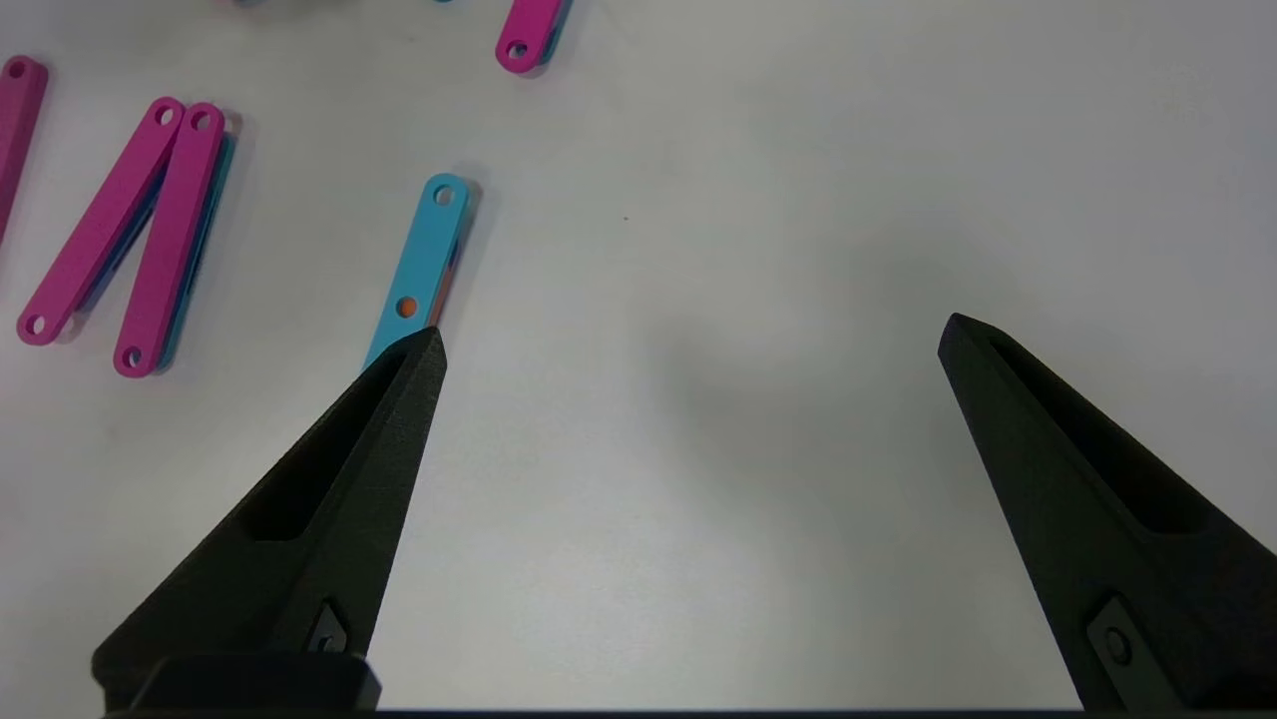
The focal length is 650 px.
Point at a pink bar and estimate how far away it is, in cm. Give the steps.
Location: (180, 206)
Endpoints: (132, 377), (209, 104)
Apparent span = √((209 − 132)² + (377 − 104)²) = 284 px
Real span ≈ 12.8 cm
Depth = focal length × real span / apparent span = 650 × 12.8 / 284 = 29.3 cm
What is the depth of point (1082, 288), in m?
0.245
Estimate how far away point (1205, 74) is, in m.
0.251
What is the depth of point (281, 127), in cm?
30.3
